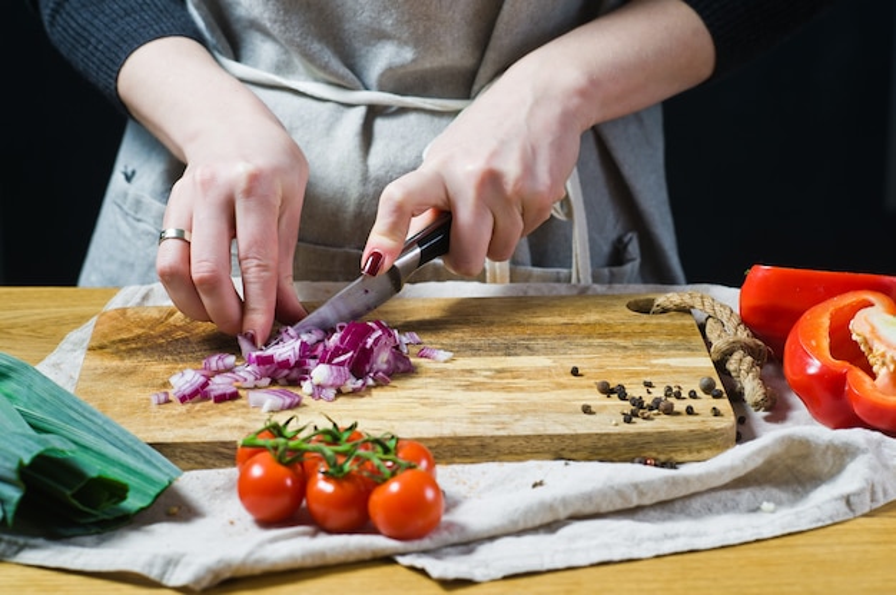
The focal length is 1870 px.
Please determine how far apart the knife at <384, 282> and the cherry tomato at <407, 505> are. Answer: 0.257 m
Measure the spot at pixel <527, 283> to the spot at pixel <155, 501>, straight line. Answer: 0.363 m
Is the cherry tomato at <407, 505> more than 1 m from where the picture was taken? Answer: No
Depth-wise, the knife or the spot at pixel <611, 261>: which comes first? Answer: The knife
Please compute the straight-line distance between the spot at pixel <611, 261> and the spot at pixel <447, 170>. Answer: 0.220 m
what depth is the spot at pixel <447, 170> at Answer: 1.023 m
